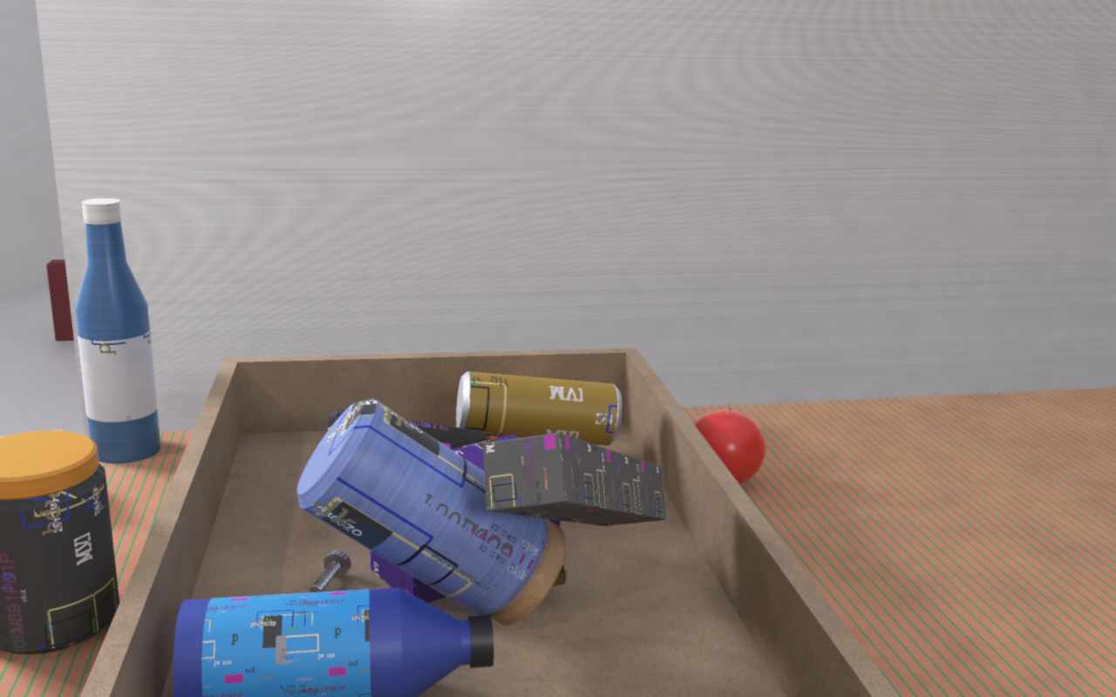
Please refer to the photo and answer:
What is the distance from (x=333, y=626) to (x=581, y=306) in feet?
2.939

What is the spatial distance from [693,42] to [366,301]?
0.536 m

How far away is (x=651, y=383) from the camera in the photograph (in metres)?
0.983

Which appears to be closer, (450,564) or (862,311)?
(450,564)

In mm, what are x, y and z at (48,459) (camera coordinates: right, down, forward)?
(-318, 69, 673)

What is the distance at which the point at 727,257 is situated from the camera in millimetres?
1480

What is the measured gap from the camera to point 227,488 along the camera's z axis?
917 millimetres

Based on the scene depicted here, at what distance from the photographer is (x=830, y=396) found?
1.578 metres

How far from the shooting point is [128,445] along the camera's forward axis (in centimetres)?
96.4

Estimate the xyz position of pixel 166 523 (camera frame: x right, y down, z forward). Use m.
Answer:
(-0.253, 0.113, 0.698)

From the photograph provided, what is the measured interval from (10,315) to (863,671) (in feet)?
12.417

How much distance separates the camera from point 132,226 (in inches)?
51.86

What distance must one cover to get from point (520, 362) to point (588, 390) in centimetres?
16.6

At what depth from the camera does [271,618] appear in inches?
23.83

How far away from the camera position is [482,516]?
0.628 m

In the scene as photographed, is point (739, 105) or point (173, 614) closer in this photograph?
point (173, 614)

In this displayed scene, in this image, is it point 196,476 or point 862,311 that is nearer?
point 196,476

